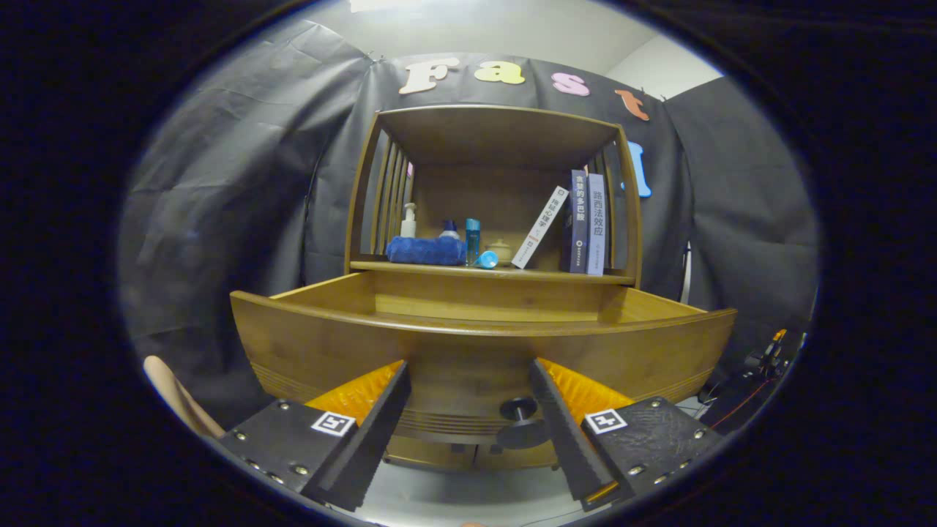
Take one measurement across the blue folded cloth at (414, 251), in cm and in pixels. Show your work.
True size ≈ 16.9 cm
Edges: (386, 251), (465, 251)
Size in pixels = 465 - 386 = 79 px
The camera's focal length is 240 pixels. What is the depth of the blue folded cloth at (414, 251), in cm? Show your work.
Distance = focal length × true size / size in pixels = 240 × 16.9 / 79 = 51.3 cm
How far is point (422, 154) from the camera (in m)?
0.624
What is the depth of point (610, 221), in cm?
46.9
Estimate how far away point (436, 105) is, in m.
0.743
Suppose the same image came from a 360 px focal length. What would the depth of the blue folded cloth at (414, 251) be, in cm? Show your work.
Distance = focal length × true size / size in pixels = 360 × 16.9 / 79 = 77.0 cm
